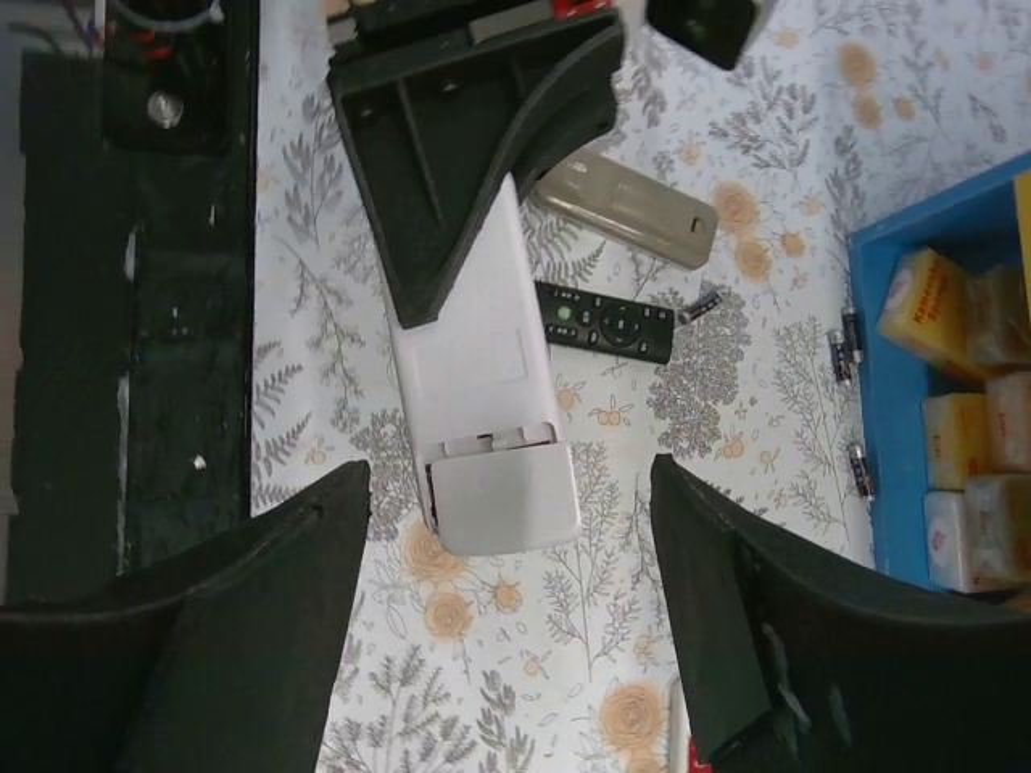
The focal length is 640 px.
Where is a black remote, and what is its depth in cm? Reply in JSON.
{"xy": [582, 321], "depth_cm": 41.6}
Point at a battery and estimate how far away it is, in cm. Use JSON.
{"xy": [857, 458], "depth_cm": 46.9}
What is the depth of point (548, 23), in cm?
20.3
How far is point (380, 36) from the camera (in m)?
0.20
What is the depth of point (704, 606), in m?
0.10
